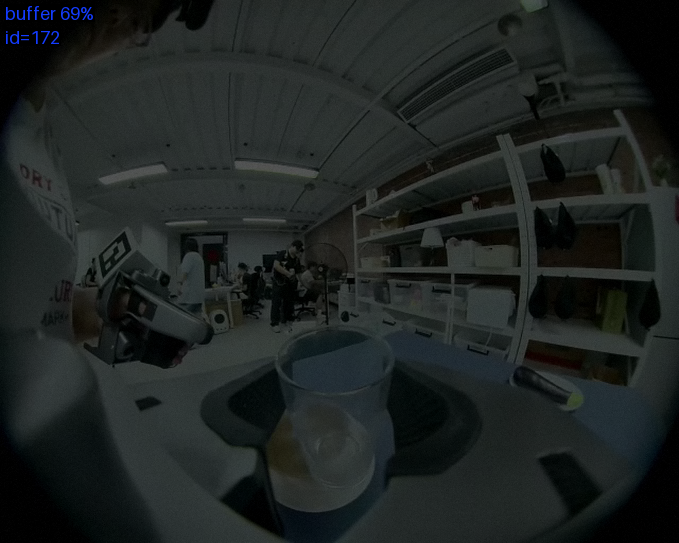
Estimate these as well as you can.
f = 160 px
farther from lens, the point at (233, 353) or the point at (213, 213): The point at (213, 213).
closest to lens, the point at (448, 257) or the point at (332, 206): The point at (448, 257).
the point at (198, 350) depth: 1.6 meters.
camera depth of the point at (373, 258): 2.0 meters.
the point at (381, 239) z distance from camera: 2.0 meters.
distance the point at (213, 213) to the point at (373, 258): 4.3 meters.
